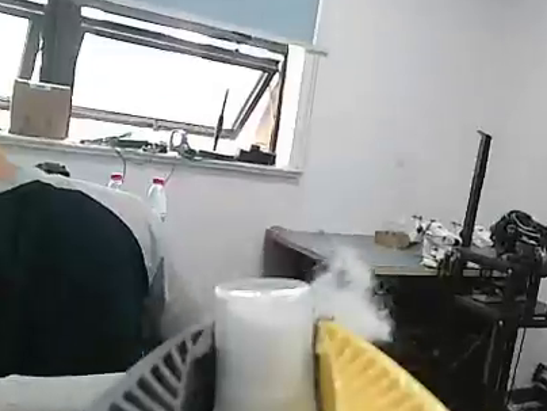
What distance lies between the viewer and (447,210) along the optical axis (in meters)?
3.004

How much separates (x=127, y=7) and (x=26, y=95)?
478 millimetres

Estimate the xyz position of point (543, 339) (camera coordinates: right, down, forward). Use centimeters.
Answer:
(124.4, 61.7, 278.9)

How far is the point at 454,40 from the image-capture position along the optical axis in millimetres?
2947

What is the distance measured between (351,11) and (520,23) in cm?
104.9

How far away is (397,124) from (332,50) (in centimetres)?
47.8

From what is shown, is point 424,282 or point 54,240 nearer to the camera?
point 54,240

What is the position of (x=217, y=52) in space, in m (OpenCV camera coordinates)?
(-0.228, -0.622, 2.492)

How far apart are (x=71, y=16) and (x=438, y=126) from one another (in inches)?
67.51

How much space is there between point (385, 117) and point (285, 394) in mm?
2789

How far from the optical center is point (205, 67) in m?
2.486

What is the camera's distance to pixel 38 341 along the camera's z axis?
0.705 metres

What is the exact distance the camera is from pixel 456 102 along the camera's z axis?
2.983 m

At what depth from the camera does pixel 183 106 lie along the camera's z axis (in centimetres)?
247.3

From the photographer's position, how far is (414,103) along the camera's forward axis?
2.886 m

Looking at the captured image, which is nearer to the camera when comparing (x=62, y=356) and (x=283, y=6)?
(x=62, y=356)

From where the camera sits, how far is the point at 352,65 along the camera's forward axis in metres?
2.716

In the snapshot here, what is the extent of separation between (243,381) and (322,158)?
102.39 inches

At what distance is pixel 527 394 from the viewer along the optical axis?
2.765 m

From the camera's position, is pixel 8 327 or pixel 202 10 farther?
pixel 202 10

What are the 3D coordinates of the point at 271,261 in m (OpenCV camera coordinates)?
(-0.008, 0.240, 2.633)
